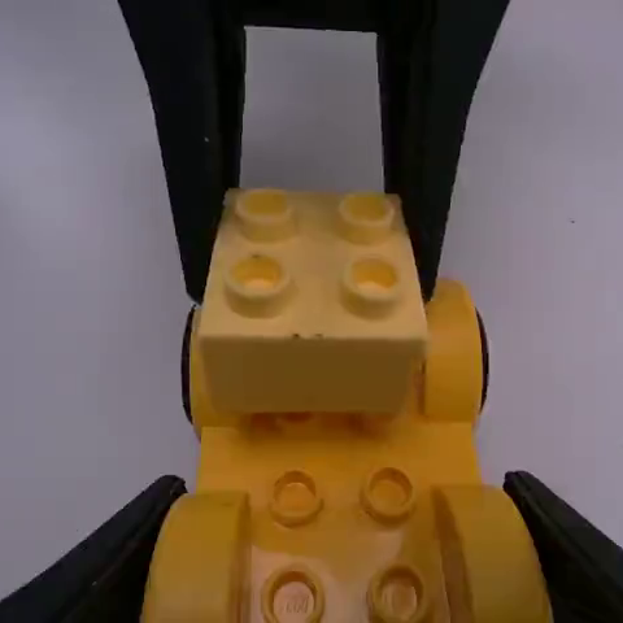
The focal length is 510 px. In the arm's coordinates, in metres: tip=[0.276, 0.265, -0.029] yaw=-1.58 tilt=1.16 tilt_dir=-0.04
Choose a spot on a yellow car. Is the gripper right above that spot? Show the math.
Yellow car: pixel (340, 452)
Where the gripper would land: (351, 504)
Error right in the picture ≈ -0.003 m
Error up in the picture ≈ 0.005 m
Picture right, in the arm's axes = (cos(yaw), sin(yaw)) = (cos(-1.58), sin(-1.58)) = (-0.009, -1.000)
Picture up, in the arm's axes = (-sin(yaw), cos(yaw)) = (1.000, -0.009)
Move = error right · picture right + error up · picture up = -0.003 · (-0.009, -1.000) + 0.005 · (1.000, -0.009) = (0.005, 0.003) m
Goal = tip + move = (0.276, 0.265) + (0.005, 0.003) = (0.281, 0.268) m
Length of the move = √(0.005² + 0.003²) = 0.006 m
Lined up (within 0.02 m)? 0.006 < 0.02, so yes
